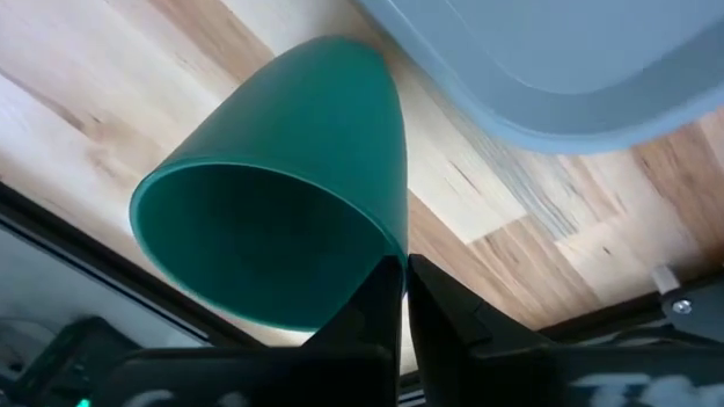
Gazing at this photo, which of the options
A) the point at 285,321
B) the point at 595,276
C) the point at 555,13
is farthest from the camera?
the point at 595,276

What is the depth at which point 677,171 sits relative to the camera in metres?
0.188

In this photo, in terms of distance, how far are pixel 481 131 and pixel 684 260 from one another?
15.4 centimetres

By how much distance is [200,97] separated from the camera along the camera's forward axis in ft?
0.682

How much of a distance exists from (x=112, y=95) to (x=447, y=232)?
214 millimetres

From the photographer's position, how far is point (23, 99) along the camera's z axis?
0.227 m

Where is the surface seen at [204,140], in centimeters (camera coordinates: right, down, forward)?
(-3.9, -1.6, 9.4)

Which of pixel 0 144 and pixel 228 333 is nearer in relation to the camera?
pixel 0 144

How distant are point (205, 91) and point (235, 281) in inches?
4.75

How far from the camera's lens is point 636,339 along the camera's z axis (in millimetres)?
243

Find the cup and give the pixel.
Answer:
(284, 180)

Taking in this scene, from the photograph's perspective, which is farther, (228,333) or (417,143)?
(228,333)

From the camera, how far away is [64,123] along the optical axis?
233 millimetres

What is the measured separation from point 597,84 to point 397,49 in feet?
0.300

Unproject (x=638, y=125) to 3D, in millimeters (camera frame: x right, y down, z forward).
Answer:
(117, -33, 156)

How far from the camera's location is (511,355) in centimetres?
4.4

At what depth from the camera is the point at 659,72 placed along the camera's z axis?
6.12 inches

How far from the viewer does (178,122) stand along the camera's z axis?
220 millimetres
